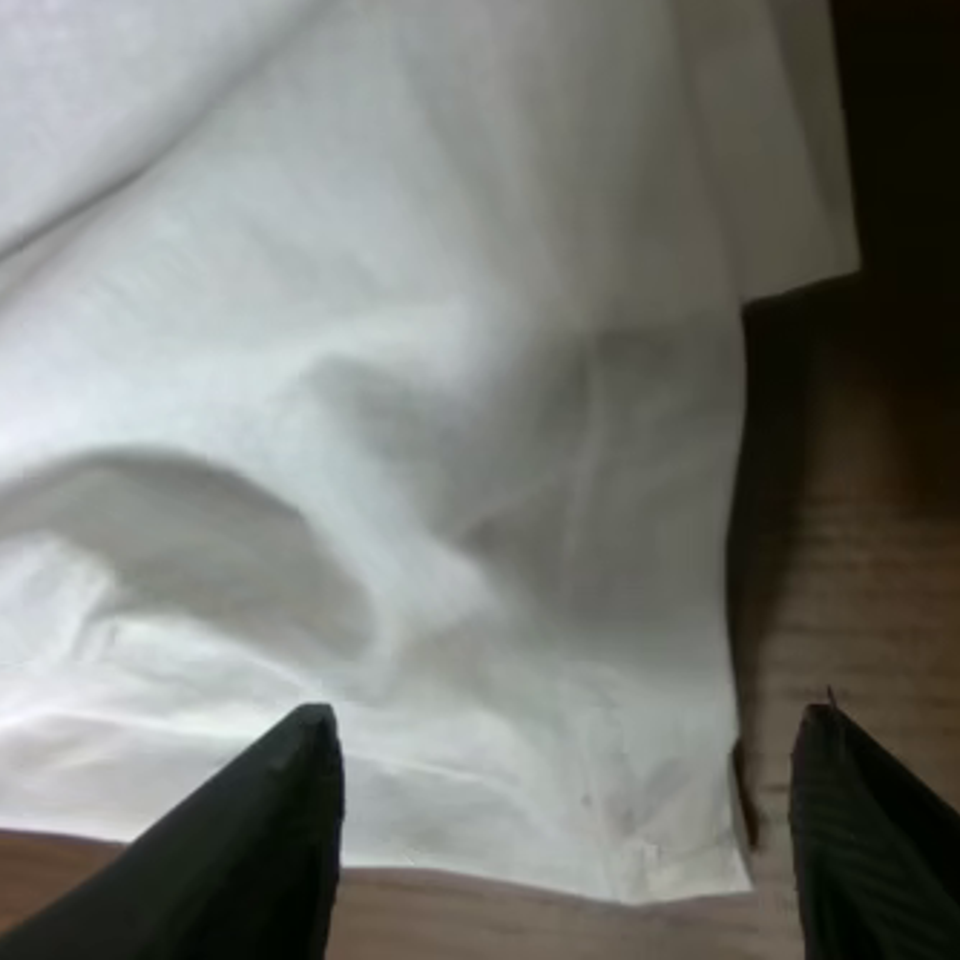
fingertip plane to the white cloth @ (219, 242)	50 millimetres
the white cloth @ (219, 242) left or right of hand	Left
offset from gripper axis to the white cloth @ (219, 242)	Left 46 millimetres, up 44 millimetres
